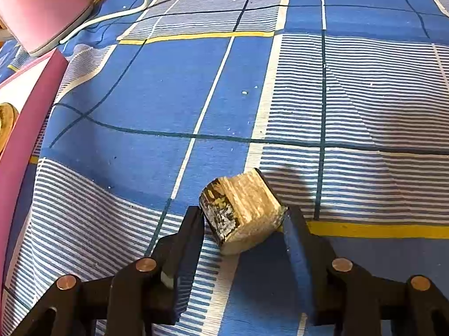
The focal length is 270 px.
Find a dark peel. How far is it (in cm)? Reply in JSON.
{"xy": [242, 215], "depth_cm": 10.2}
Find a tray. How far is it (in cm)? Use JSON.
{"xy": [16, 178], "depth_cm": 16.0}
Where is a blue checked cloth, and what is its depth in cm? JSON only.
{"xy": [381, 99], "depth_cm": 15.2}
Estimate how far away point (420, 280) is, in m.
0.063
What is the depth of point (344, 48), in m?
0.184
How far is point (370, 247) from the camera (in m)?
0.105
